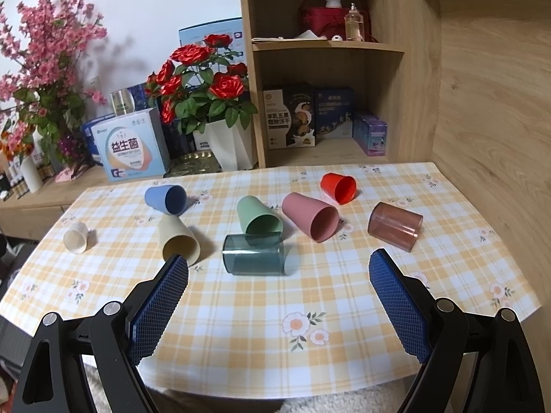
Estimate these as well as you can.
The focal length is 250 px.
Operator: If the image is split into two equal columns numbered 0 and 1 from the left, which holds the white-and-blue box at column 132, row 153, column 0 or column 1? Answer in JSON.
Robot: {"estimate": "column 0"}
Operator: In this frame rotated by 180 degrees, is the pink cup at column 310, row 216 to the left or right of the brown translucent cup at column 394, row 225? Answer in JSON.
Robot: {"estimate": "right"}
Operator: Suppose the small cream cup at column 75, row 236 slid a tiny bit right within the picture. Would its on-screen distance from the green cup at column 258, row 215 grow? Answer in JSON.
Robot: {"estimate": "no"}
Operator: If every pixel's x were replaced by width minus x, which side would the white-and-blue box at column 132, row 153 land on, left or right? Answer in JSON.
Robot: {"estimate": "right"}
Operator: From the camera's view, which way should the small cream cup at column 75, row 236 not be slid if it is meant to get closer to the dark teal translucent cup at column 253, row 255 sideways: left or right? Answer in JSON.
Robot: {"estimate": "left"}
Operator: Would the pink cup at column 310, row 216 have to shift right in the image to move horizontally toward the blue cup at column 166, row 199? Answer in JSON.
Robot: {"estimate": "no"}
